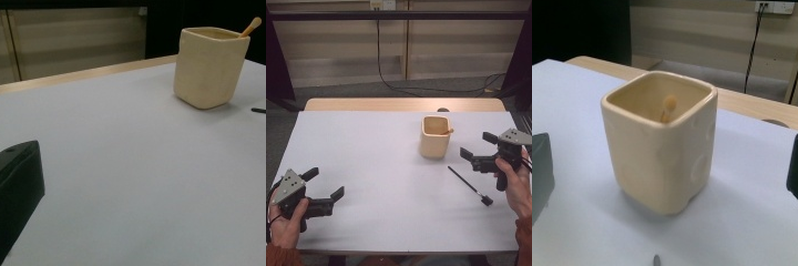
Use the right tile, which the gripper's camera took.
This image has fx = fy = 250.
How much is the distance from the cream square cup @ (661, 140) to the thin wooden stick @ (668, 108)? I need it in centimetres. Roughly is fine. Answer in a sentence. The straight-line distance between the cream square cup @ (661, 140) and the thin wooden stick @ (668, 108) is 8 cm.
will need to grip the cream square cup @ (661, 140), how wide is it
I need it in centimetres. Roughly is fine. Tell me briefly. For the cream square cup @ (661, 140), the width is 10 cm.
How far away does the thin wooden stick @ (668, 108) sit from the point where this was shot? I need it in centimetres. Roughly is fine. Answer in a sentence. From where the picture was taken, the thin wooden stick @ (668, 108) is about 26 cm away.
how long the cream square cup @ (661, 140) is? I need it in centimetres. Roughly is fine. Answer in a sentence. Judging from the image, the cream square cup @ (661, 140) is about 14 cm long.
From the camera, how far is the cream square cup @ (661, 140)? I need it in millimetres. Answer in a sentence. The camera sees the cream square cup @ (661, 140) at a depth of 183 mm.
